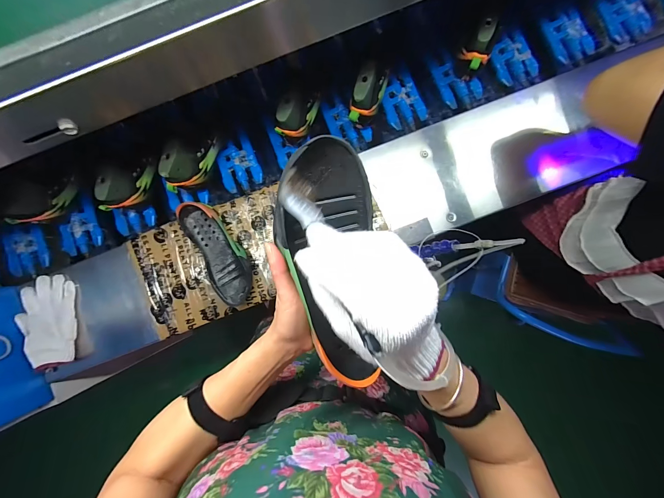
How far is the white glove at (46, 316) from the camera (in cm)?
63.4
